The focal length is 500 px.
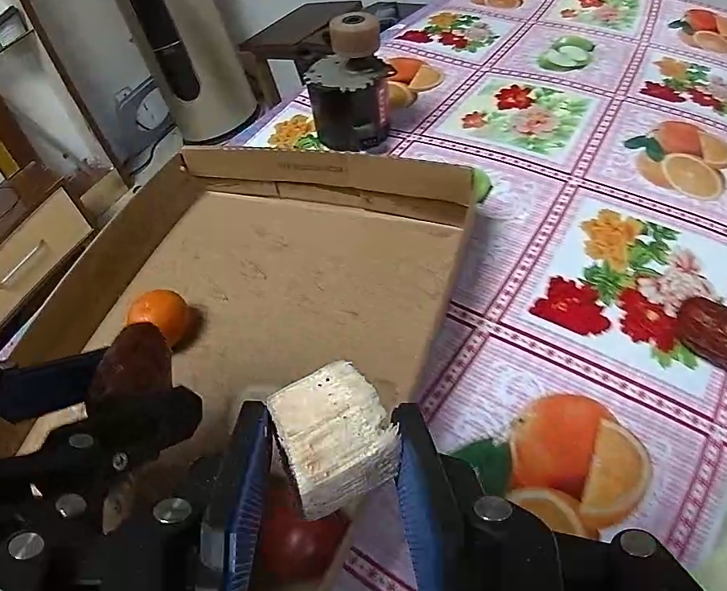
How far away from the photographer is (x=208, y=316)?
0.857 feet

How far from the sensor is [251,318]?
0.26 m

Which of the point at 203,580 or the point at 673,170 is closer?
the point at 203,580

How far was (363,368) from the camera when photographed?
0.23 metres

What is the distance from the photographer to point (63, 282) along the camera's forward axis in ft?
0.83

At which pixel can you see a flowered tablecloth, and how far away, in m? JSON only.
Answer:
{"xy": [675, 235], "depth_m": 0.238}

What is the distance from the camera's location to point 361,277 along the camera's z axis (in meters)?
0.26

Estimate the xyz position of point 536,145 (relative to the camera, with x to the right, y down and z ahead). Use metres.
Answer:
(0.119, -0.100, 0.311)

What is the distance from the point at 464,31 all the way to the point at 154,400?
46.4 cm

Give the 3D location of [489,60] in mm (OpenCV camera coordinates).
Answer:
(119, -214, 409)

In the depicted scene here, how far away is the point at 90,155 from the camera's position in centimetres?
186.6

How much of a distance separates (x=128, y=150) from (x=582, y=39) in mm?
2097

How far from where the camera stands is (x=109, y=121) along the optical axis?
1.87m

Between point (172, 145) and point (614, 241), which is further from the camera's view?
point (172, 145)

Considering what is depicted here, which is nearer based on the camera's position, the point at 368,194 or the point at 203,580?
the point at 203,580

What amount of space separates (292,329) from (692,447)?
19.8 cm

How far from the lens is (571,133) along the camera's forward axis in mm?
314

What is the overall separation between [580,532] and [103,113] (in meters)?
2.24
